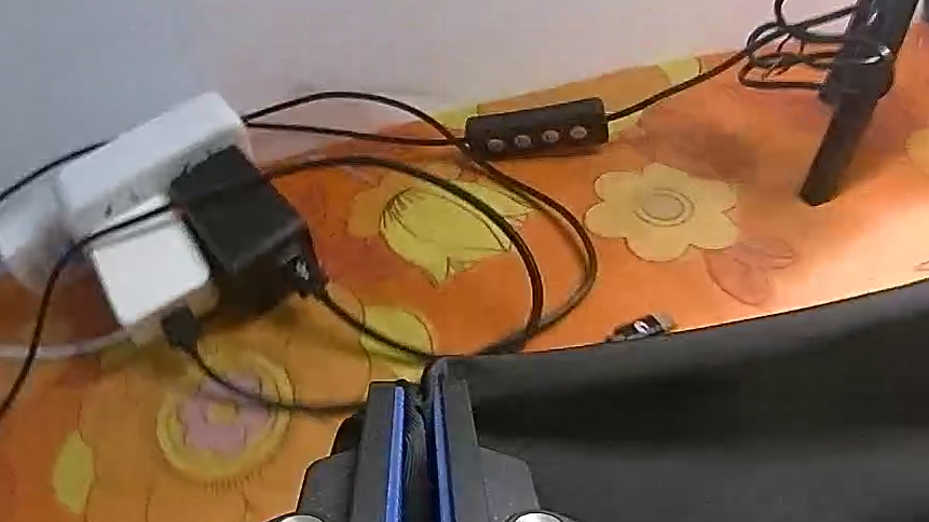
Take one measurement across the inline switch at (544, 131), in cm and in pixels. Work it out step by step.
True span ≈ 7.0 cm
Edge pixels: (464, 144), (608, 122)
Span in the image = √((608 − 464)² + (144 − 122)²) = 146 px
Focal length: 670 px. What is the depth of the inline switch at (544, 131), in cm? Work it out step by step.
Distance = focal length × true span ÷ span in the image = 670 × 7.0 ÷ 146 = 32.1 cm
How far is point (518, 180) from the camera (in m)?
0.310
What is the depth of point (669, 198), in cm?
27.7
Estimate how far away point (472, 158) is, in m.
0.326
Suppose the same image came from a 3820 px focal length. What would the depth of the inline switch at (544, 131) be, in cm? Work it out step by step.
Distance = focal length × true span ÷ span in the image = 3820 × 7.0 ÷ 146 = 183.2 cm
